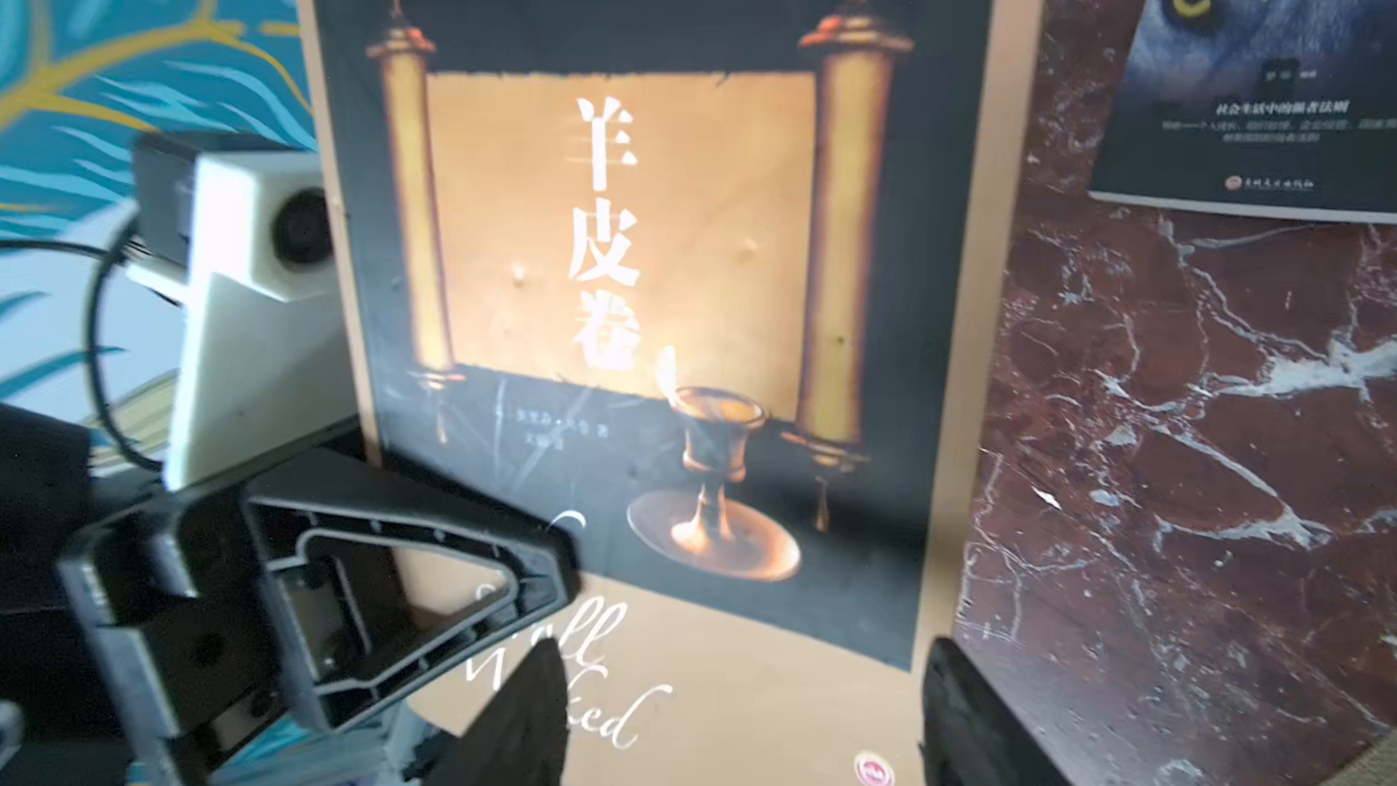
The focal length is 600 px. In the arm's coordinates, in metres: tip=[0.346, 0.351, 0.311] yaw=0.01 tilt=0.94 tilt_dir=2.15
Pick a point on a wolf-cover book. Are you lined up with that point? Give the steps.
Wolf-cover book: at (1354, 3)
Going straight down, the gripper lands at: (841, 635)
Gap right in the picture ~ 0.153 m
Gap up in the picture ~ 0.234 m
Picture right, in the arm's axes = (cos(yaw), sin(yaw)) = (cos(0.01), sin(0.01)) = (1.000, 0.010)
Picture up, in the arm's axes = (-sin(yaw), cos(yaw)) = (-0.010, 1.000)
Move = gap right * picture right + gap up * picture up = 0.153 * (1.000, 0.010) + 0.234 * (-0.010, 1.000) = (0.151, 0.236) m
Target = tip + move = (0.346, 0.351) + (0.151, 0.236) = (0.497, 0.587) m
Length of the move = sqrt(0.151**2 + 0.236**2) = 0.280 m
Lined up (within 0.02 m)? 0.280 >= 0.02, so no
